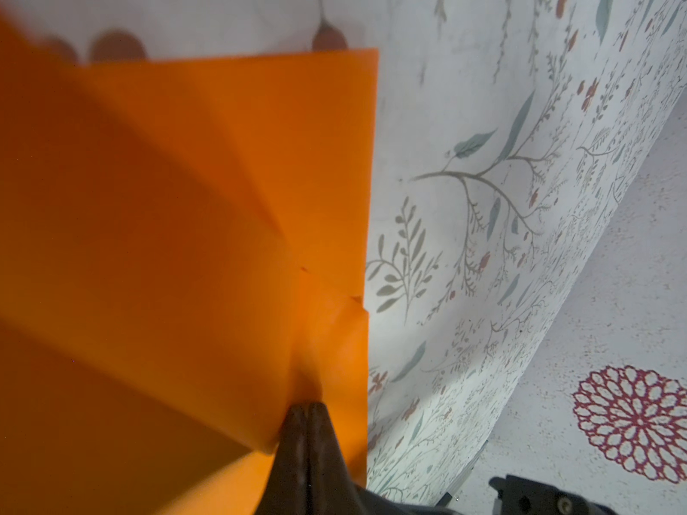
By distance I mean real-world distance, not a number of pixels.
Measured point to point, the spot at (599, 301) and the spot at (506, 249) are 57.5 cm apart.
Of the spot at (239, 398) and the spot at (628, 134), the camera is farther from the spot at (628, 134).
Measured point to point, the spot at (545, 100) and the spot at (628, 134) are 28.1 cm apart.
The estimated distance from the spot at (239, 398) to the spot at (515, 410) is 77.9 cm.
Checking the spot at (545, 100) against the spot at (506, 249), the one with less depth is the spot at (545, 100).
